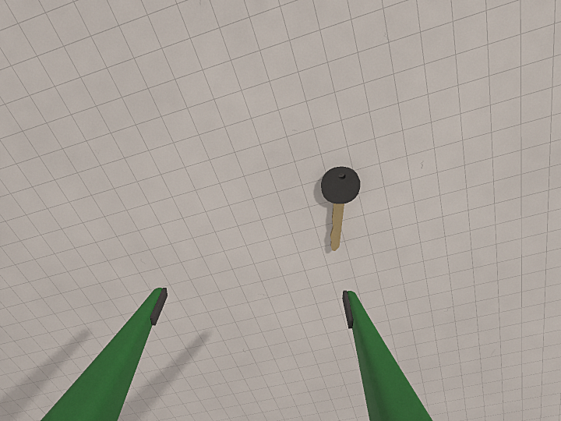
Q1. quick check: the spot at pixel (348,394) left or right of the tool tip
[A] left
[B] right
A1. B

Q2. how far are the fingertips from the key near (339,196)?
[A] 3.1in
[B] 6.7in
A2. A

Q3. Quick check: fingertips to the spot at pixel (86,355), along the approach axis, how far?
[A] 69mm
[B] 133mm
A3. A

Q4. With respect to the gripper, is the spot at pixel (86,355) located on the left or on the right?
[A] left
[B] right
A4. A

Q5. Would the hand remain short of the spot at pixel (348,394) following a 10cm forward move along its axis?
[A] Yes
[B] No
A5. B

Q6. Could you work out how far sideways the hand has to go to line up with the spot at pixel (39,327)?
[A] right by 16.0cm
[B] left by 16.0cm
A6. B

